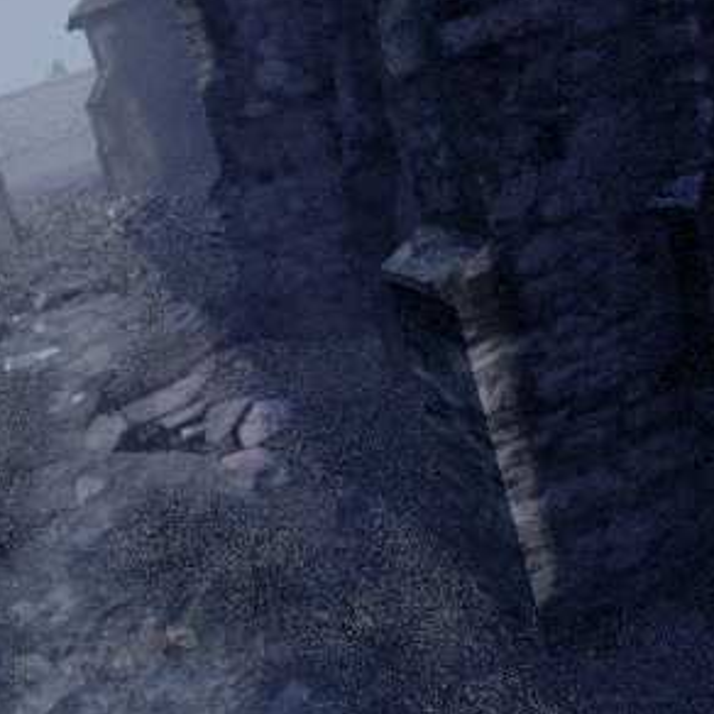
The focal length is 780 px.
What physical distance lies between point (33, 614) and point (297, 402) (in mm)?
2801

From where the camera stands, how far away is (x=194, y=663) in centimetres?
497

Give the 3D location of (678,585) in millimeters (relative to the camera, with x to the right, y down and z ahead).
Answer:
(1503, 1064, 4306)

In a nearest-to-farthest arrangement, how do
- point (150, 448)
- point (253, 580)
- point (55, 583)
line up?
1. point (253, 580)
2. point (55, 583)
3. point (150, 448)

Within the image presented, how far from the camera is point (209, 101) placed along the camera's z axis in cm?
778

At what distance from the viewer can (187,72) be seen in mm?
26509

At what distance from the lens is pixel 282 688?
4674 mm

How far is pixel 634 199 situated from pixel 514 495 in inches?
55.7

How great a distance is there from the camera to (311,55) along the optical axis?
735cm

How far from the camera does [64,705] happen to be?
4.84 m

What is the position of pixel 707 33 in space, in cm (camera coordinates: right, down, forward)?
(147, -141, 350)

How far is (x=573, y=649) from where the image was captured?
13.6 ft

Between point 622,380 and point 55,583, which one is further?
point 55,583

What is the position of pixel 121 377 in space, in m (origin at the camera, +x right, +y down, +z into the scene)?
(-2.91, 0.24, 9.33)

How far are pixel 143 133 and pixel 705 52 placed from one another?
27.3 meters

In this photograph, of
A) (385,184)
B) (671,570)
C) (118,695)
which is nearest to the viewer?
(671,570)

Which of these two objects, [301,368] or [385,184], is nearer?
[385,184]

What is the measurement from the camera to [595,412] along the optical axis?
152 inches

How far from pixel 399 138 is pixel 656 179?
3.30m

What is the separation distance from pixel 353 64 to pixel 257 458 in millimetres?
3531

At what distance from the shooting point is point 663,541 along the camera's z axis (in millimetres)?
4200

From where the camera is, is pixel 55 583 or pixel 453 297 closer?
pixel 453 297

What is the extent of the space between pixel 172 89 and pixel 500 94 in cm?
2625
